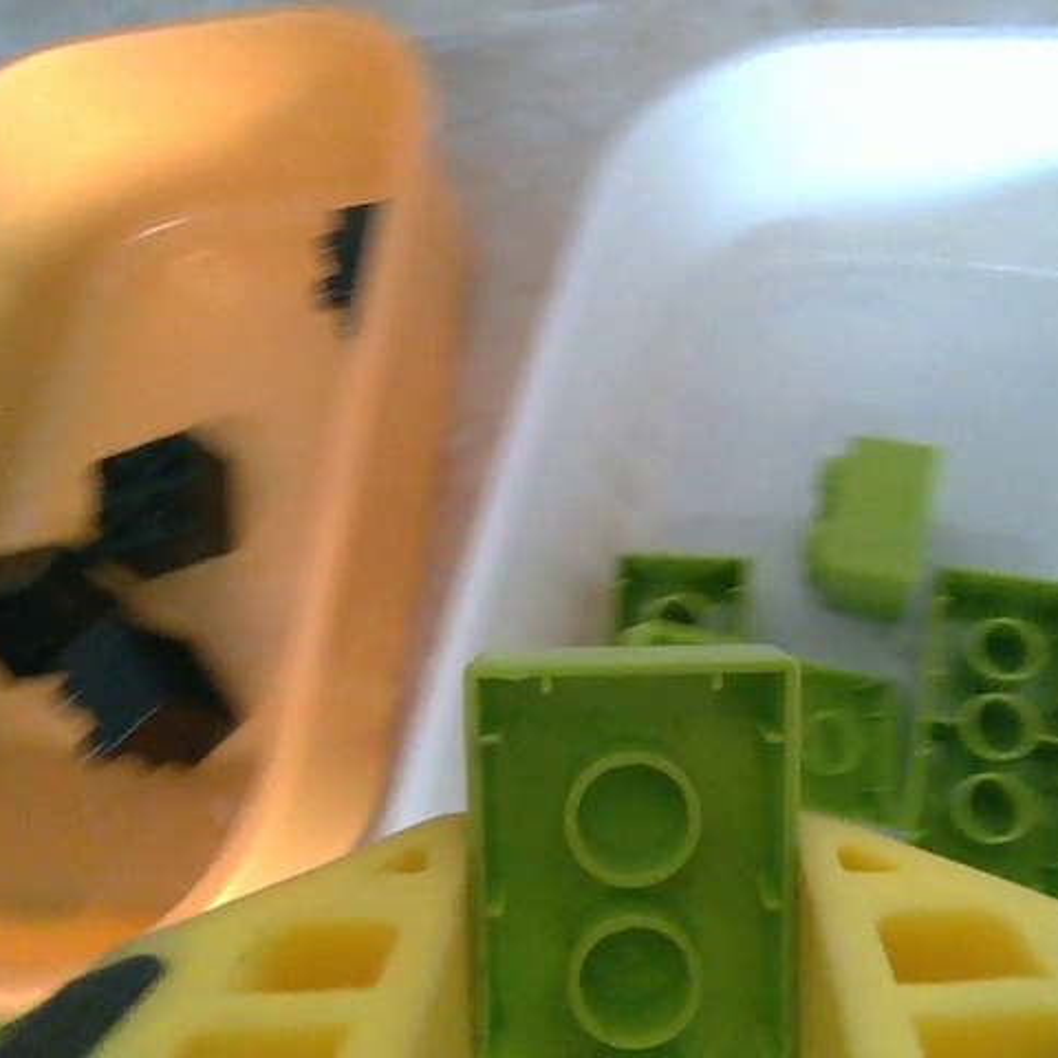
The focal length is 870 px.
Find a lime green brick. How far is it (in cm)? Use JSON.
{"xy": [631, 770], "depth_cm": 7.8}
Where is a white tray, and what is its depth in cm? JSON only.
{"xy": [1028, 254], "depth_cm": 22.1}
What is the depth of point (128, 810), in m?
0.23
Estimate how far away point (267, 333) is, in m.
0.27
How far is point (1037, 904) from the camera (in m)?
0.07
